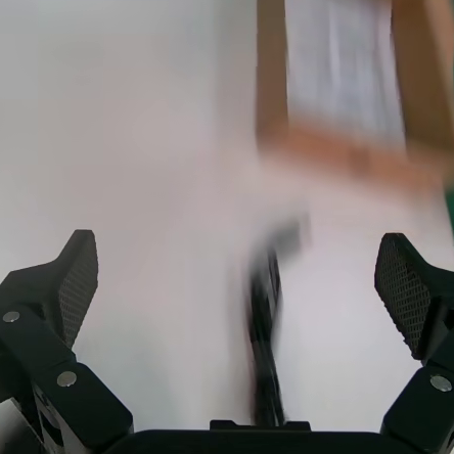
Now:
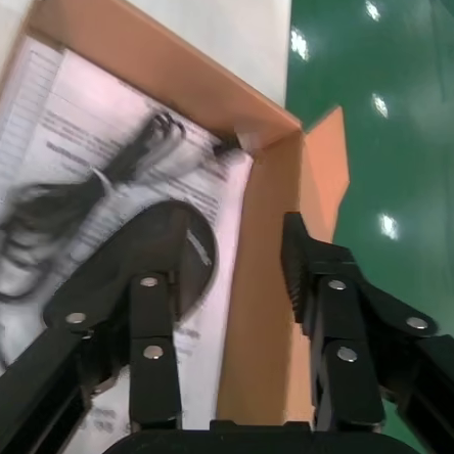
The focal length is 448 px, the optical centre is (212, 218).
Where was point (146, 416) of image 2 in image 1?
on the gripper
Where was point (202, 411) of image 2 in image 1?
[396, 121]
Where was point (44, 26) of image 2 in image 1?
out of view
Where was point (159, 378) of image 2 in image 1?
on the gripper
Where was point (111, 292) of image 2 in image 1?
on the gripper
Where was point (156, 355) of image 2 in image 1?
on the gripper
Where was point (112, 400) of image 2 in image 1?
[346, 107]
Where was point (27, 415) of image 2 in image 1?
on the gripper
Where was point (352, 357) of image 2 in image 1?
on the gripper
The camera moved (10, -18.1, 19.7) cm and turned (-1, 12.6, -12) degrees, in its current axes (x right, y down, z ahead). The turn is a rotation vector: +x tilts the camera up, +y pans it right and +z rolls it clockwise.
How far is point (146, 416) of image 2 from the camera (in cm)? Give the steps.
In image 1: it moves with the camera, so can't triangulate
Depth ≈ 8.1 cm
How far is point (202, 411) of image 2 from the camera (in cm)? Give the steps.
In image 1: (396, 121)
Lens distortion: small
Without the rotation = (396, 121) rotated by (1, -12.6, 12) degrees = (305, 147)
Disparity in y = 147 − 411 = -264 px
Pixels from centre = 147 − 218 = -71 px
Depth = (focal length × move down − pixels from centre × move ahead) ÷ disparity = (448 × (-18.1) − (-71) × 19.7) ÷ (-264) = (-8108.8 − (-1398.7)) ÷ (-264) = -6710.1 ÷ (-264) = 25.4 cm
